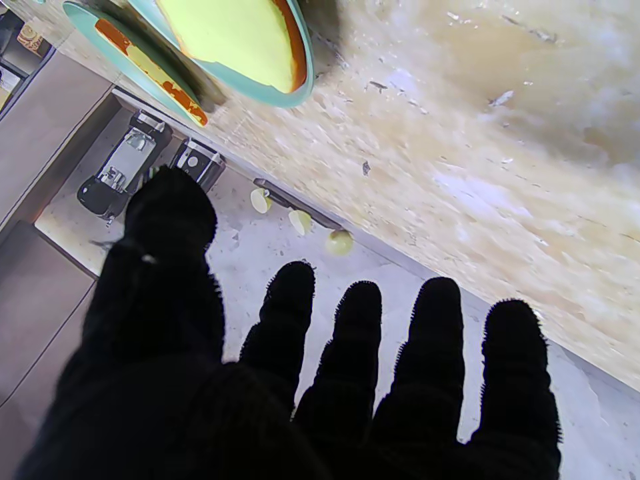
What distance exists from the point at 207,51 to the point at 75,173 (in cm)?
63.3

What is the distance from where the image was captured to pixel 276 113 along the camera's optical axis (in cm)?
33.8

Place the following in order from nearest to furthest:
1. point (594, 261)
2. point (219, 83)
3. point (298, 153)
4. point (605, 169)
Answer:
point (605, 169) < point (594, 261) < point (219, 83) < point (298, 153)

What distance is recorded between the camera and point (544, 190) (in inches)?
7.98

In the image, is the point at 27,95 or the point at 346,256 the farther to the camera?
the point at 27,95

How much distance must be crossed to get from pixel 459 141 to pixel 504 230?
0.099m

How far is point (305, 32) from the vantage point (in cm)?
16.8

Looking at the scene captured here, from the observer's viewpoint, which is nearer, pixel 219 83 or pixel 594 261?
pixel 594 261

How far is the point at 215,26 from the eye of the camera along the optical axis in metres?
0.206

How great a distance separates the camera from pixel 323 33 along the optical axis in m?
0.195

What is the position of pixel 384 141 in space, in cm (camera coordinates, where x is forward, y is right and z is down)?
(26.2, 4.6, -7.0)

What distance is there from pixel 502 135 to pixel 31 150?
2.903 ft

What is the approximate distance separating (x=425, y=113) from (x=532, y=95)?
62 mm

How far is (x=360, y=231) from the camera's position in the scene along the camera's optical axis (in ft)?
1.803

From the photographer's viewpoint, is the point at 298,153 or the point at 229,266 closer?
the point at 298,153

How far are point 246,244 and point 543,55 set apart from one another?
55.1 cm

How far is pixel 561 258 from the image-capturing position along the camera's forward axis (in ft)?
0.848

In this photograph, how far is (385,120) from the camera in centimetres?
23.7

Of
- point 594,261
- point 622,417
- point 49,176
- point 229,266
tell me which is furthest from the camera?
point 49,176

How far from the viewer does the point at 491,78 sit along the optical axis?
6.17 inches

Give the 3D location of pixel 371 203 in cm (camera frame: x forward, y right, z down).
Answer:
(40.7, 5.6, -4.0)

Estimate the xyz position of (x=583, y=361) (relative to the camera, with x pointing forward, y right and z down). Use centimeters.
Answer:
(48.3, 34.7, 16.0)

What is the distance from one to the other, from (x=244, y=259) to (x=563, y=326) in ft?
1.517
